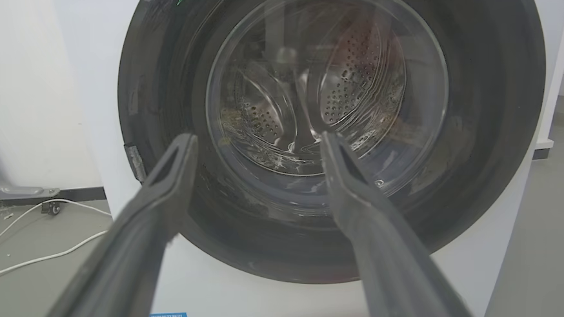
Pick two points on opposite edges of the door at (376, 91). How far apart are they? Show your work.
Actual span: about 48.0 cm
Edge pixels: (118, 91), (543, 91)
Span in the image = 543 - 118 = 425 px
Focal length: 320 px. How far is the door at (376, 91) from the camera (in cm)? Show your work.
Depth = focal length * actual span / span in the image = 320 * 48.0 / 425 = 36.1 cm
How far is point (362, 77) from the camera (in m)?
0.442
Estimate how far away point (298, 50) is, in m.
0.412
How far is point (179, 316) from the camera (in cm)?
52.7
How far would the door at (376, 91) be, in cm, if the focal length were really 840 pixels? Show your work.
Depth = focal length * actual span / span in the image = 840 * 48.0 / 425 = 94.9 cm
